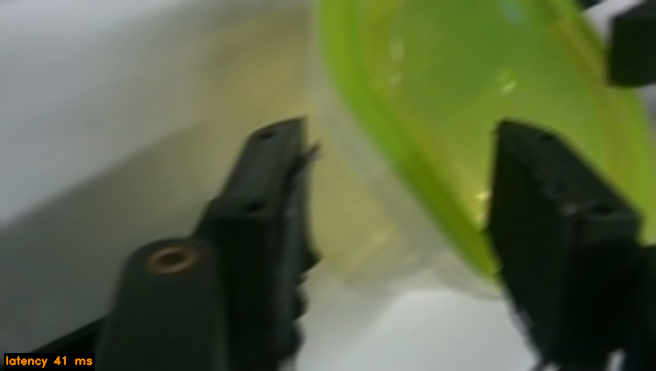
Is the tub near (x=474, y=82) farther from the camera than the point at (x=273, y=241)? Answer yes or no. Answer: Yes.
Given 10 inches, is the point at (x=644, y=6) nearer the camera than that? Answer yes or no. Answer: Yes.
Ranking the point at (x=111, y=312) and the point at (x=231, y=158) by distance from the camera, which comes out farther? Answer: The point at (x=231, y=158).
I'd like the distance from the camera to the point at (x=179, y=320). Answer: 2.5 inches.
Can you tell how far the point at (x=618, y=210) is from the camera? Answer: 2.9 inches.
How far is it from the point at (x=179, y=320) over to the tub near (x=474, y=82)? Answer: 4.2 inches.
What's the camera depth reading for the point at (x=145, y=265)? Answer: 2.8 inches.
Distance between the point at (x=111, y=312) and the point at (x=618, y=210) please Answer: 2.5 inches.
